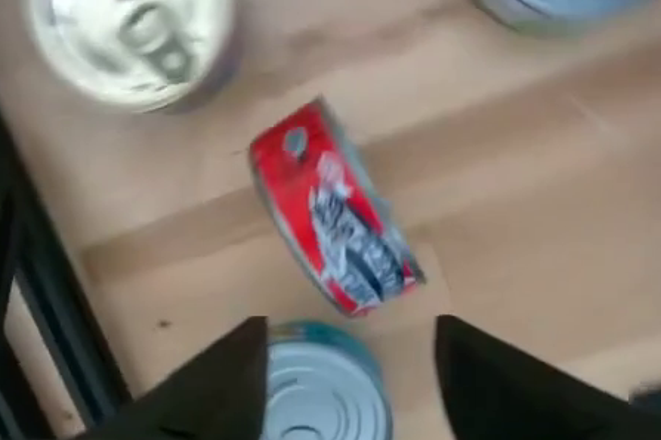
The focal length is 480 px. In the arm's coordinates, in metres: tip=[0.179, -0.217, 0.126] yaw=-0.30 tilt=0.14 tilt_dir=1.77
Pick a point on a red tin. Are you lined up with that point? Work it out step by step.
Red tin: pixel (334, 229)
Going straight down, the gripper lands at: (342, 269)
Error right in the image ≈ -0.003 m
Error up in the image ≈ 0.015 m
Image right, in the arm's axes = (cos(yaw), sin(yaw)) = (cos(-0.30), sin(-0.30)) = (0.955, -0.296)
Image up, in the arm's axes = (-sin(yaw), cos(yaw)) = (0.296, 0.955)
Move = error right × image right + error up × image up = -0.003 × (0.955, -0.296) + 0.015 × (0.296, 0.955) = (0.002, 0.015) m
Target = tip + move = (0.179, -0.217) + (0.002, 0.015) = (0.181, -0.202) m
Length of the move = √(0.002² + 0.015²) = 0.015 m
Lined up (within 0.02 m)? 0.015 < 0.02, so yes
